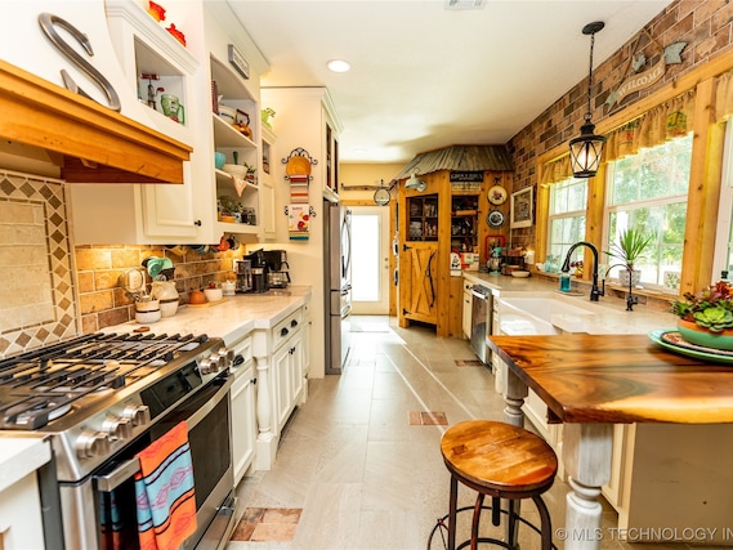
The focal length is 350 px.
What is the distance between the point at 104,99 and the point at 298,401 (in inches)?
88.7

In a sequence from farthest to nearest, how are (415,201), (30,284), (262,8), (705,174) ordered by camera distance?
(415,201), (262,8), (705,174), (30,284)

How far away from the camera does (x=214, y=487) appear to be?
145 cm

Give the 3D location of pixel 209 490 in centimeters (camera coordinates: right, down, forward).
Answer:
(-62, 85, 140)

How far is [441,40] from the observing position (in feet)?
8.12

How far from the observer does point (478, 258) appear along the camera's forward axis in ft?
15.9

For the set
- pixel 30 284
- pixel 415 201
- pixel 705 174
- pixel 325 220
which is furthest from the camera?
pixel 415 201

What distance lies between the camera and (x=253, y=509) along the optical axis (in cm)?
177

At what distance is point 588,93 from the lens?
2.86m

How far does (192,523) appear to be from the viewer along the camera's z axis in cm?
114

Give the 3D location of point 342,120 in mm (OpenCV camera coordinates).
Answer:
(-279, -1828, 4143)

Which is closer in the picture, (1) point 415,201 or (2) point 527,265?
(2) point 527,265

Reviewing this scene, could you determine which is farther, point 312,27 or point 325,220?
point 325,220

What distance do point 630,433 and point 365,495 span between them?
1.29m

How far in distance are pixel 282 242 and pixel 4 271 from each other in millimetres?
2166

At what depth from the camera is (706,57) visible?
1832 millimetres

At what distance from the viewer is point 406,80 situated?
3108 mm

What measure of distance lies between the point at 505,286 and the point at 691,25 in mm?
2117

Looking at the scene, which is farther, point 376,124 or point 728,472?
point 376,124

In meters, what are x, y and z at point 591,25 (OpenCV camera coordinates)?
(1.50, -1.66, 2.26)

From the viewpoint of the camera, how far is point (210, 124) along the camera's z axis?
76.6 inches

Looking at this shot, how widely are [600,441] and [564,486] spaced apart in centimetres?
136

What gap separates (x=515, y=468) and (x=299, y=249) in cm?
266
